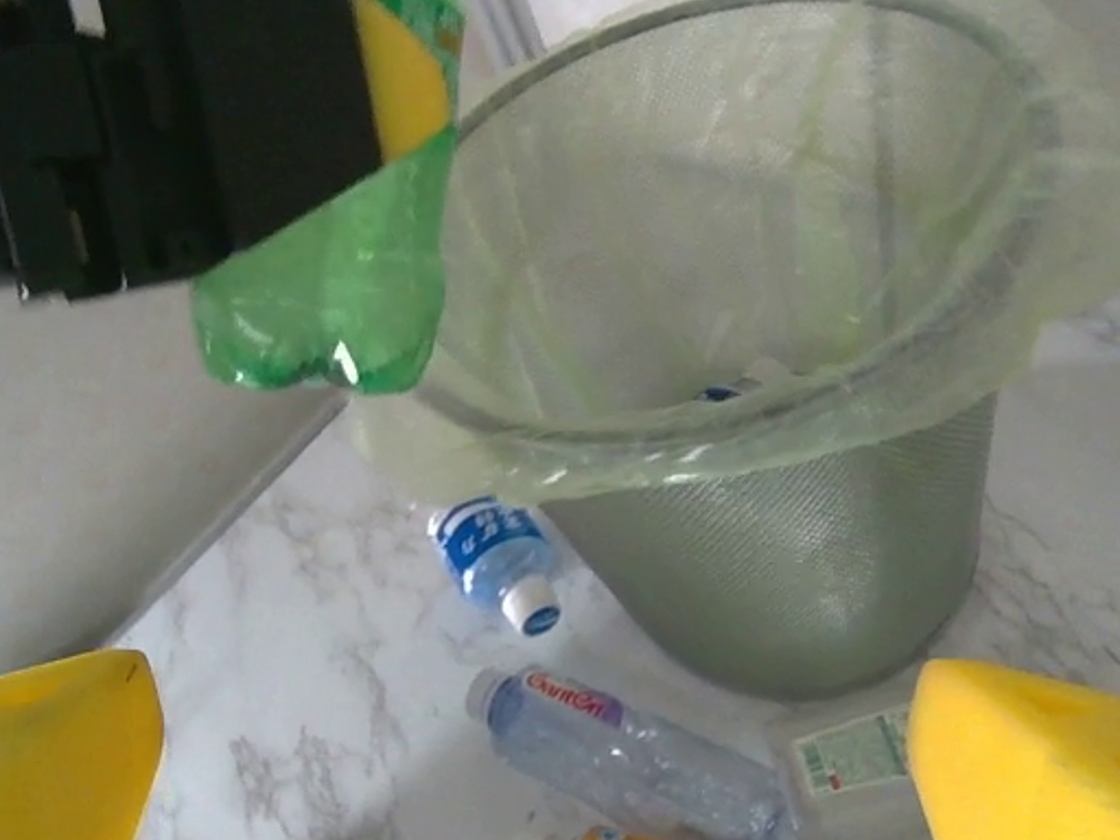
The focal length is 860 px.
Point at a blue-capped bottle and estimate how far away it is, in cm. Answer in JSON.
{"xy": [499, 556], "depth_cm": 52.6}
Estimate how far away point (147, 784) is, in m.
0.093
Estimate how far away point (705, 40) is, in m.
0.422
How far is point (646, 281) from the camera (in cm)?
51.4
